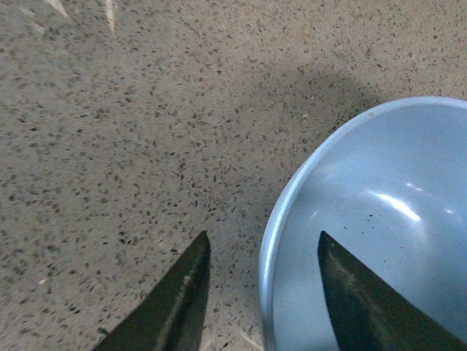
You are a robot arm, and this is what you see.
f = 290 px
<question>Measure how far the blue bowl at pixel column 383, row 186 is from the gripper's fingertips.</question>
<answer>approximately 77 millimeters</answer>
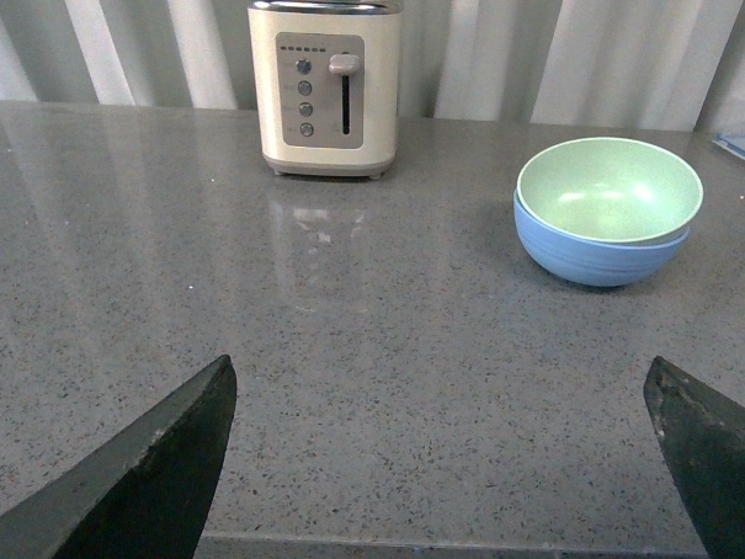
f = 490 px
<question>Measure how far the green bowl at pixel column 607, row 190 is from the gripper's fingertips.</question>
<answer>approximately 392 millimeters</answer>
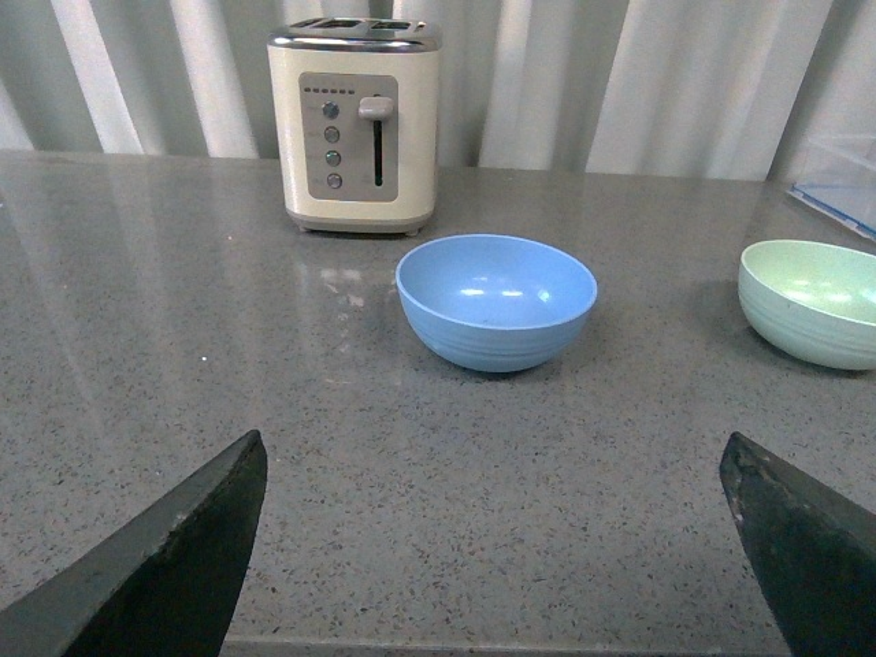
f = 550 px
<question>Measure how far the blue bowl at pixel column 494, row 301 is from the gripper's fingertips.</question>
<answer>approximately 337 millimeters</answer>
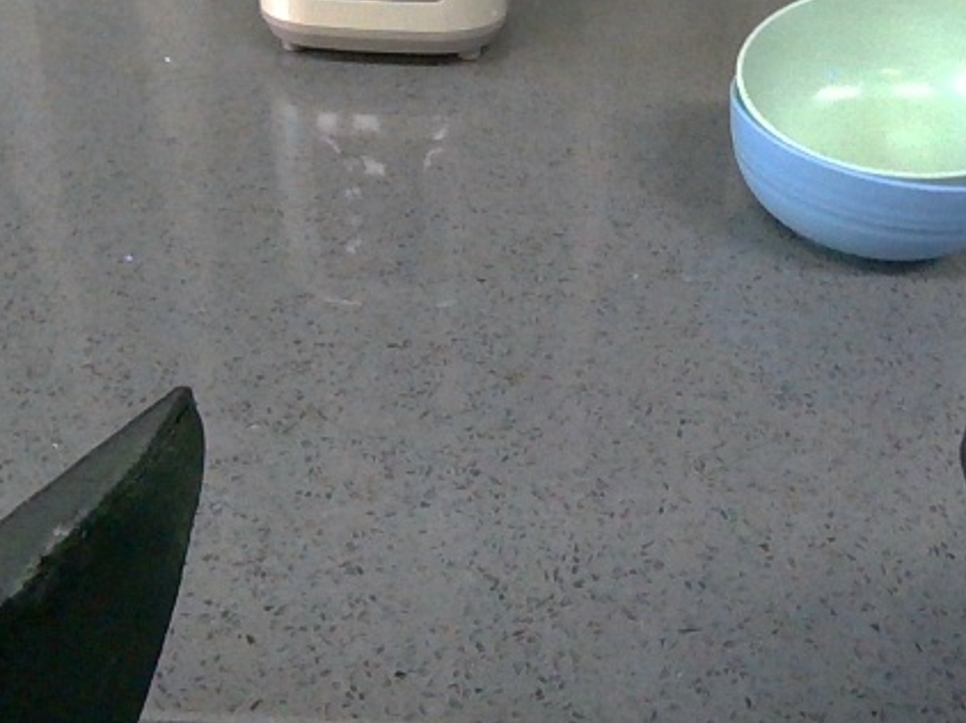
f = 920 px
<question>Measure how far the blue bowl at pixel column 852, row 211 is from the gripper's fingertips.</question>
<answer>approximately 286 millimeters</answer>
